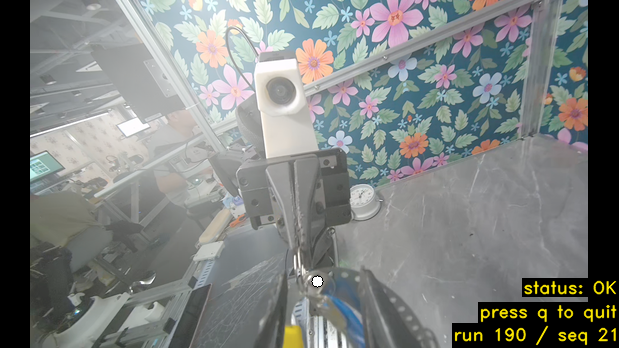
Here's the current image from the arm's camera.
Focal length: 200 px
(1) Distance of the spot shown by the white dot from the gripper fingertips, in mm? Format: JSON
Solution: {"result_mm": 3}
